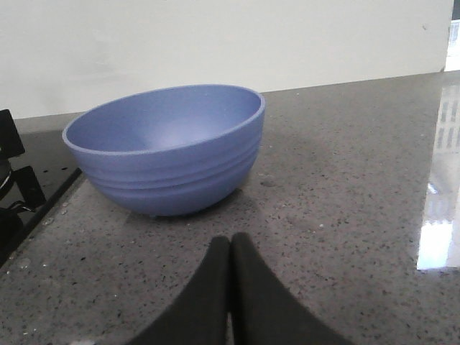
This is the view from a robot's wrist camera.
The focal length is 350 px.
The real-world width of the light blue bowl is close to 12.0cm.
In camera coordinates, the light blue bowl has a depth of 19.9cm.
